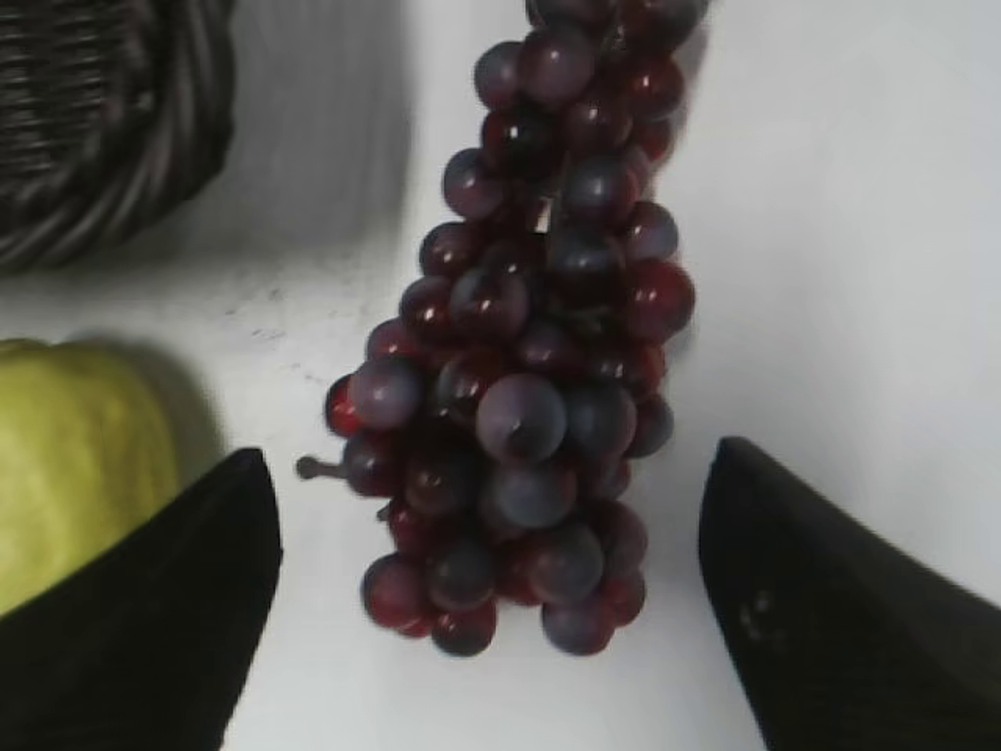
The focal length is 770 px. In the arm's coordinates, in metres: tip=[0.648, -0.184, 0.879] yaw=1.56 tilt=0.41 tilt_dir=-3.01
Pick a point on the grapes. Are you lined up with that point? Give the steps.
Grapes: pixel (532, 360)
Where the gripper would land: (503, 471)
Error right in the image ≈ 0.007 m
Error up in the image ≈ 0.022 m
Image right, in the arm's axes = (cos(yaw), sin(yaw)) = (cos(1.56), sin(1.56)) = (0.011, 1.000)
Image up, in the arm's axes = (-sin(yaw), cos(yaw)) = (-1.000, 0.011)
Move = error right × image right + error up × image up = 0.007 × (0.011, 1.000) + 0.022 × (-1.000, 0.011) = (-0.022, 0.007) m
Goal = tip + move = (0.648, -0.184) + (-0.022, 0.007) = (0.626, -0.177) m
Length of the move = √((-0.022)² + 0.007²) = 0.023 m
Lined up (within 0.02 m)? 0.023 ≥ 0.02, so no
